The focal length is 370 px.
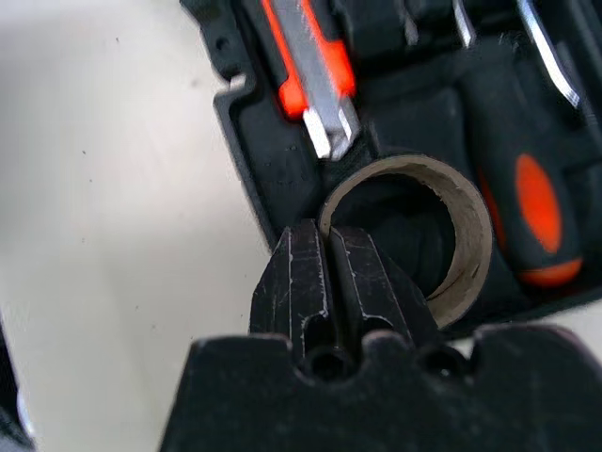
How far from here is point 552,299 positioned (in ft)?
0.37

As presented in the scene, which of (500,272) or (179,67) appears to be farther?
(179,67)

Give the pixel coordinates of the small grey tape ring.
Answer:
(452,226)

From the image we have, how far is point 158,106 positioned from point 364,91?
8.2 centimetres

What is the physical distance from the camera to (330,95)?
0.411 ft

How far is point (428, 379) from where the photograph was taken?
0.05m

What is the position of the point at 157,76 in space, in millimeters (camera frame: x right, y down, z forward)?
(-57, -60, 152)

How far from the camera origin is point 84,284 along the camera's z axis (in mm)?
144

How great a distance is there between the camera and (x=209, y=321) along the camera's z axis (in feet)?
0.46

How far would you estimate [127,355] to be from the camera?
14.0 cm

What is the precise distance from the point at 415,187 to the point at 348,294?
0.07m

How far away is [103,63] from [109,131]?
2.9 centimetres

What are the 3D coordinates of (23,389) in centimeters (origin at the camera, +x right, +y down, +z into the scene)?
(-10.4, 6.3, 14.1)

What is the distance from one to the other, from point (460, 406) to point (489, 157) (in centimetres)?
9.4

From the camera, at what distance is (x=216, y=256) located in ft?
0.47

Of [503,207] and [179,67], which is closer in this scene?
[503,207]

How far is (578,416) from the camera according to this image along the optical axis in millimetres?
48
